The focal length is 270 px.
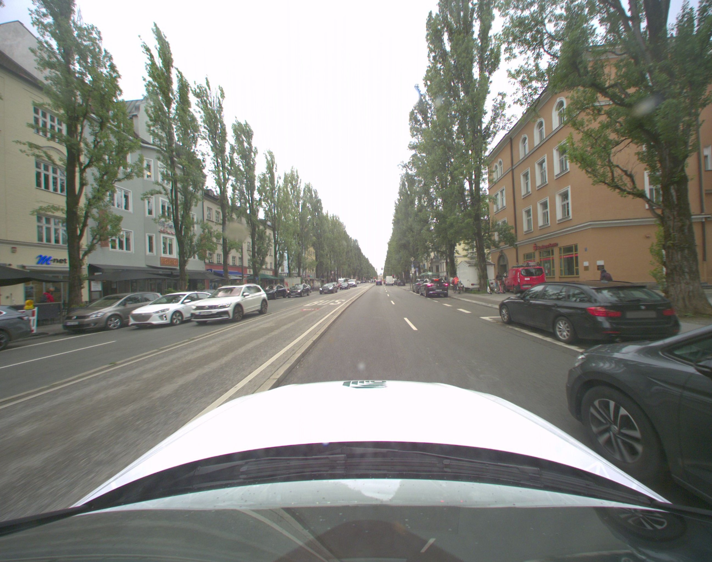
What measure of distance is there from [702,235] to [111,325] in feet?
115

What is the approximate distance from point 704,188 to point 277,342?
36259 mm

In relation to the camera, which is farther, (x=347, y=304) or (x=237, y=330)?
(x=347, y=304)

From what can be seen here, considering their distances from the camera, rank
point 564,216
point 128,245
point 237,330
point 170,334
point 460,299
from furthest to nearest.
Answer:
point 128,245
point 564,216
point 460,299
point 170,334
point 237,330

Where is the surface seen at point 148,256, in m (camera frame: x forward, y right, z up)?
(26.38, -21.02, 2.25)

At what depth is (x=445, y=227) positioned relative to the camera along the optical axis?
26.0 meters

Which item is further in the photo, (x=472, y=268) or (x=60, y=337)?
(x=472, y=268)

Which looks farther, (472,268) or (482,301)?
(472,268)

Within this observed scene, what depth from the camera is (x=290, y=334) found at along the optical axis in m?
7.49

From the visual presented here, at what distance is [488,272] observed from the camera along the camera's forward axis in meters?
24.8

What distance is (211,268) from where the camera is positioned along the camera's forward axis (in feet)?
120

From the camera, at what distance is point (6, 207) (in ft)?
54.2

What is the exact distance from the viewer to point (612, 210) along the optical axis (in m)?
18.8

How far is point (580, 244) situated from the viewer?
2027 cm

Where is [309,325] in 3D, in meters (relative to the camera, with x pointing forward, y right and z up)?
(8.69, -1.66, -1.49)

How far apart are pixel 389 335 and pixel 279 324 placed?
3.95 metres

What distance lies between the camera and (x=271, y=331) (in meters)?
7.97

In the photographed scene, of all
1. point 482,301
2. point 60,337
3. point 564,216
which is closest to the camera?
point 60,337

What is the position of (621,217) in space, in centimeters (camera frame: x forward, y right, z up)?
(1874, 1833, 430)

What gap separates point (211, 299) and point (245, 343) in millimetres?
6866

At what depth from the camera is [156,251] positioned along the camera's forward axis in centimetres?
2677

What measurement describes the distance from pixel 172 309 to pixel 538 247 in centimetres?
2912

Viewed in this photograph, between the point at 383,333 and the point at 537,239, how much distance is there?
81.5ft
